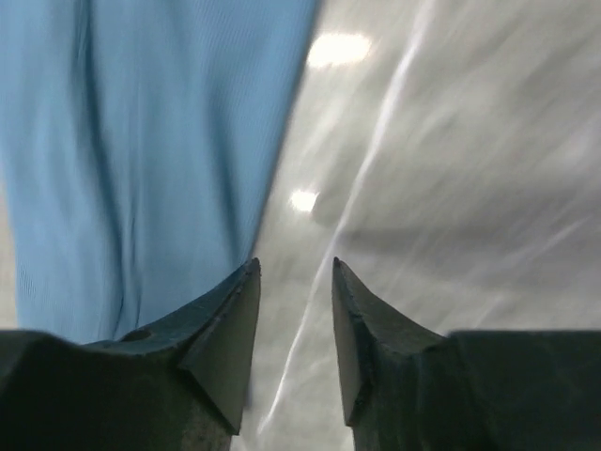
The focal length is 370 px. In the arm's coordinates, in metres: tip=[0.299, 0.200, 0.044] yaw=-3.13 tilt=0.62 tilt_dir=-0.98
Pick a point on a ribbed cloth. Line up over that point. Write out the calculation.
Ribbed cloth: pixel (145, 108)
Going straight down, the gripper lands at: (322, 238)
Offset right in the picture ≈ -0.094 m
Offset up in the picture ≈ 0.059 m
Picture right, in the arm's axes = (cos(yaw), sin(yaw)) = (cos(-3.13), sin(-3.13)) = (-1.000, -0.012)
Picture up, in the arm's axes = (-sin(yaw), cos(yaw)) = (0.012, -1.000)
Move = offset right · picture right + offset up · picture up = -0.094 · (-1.000, -0.012) + 0.059 · (0.012, -1.000) = (0.095, -0.058) m
Target = tip + move = (0.299, 0.200) + (0.095, -0.058) = (0.394, 0.142) m
Length of the move = √(0.095² + (-0.058)²) = 0.111 m
Lined up before the move (within 0.02 m)? 0.111 ≥ 0.02, so no
